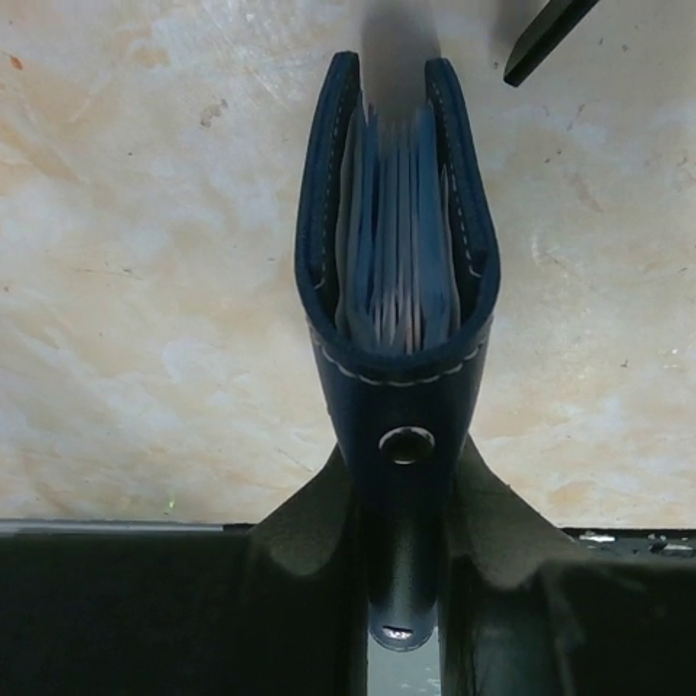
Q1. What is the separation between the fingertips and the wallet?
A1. Approximately 7.4 centimeters

